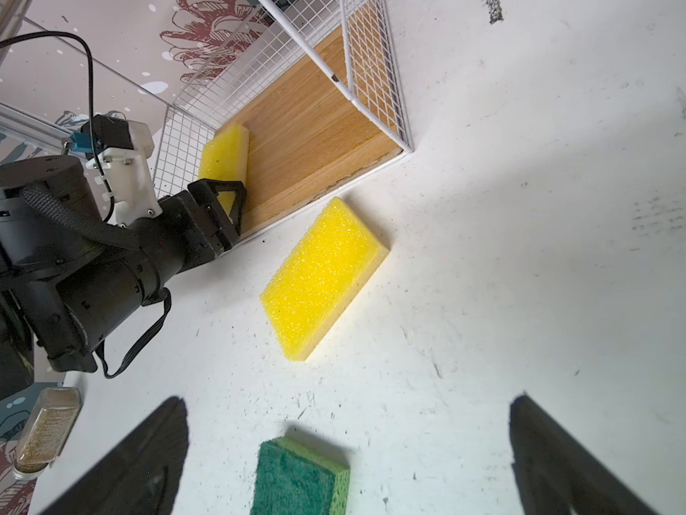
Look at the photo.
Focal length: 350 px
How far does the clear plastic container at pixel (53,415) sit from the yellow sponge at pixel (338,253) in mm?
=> 553 millimeters
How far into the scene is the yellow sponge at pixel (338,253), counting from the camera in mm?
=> It's 276 millimeters away.
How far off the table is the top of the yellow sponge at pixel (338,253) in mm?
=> Its top is 22 millimeters up.
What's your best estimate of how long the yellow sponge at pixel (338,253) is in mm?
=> Around 114 millimeters long.
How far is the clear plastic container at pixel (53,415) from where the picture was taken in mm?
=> About 517 millimeters from the camera.
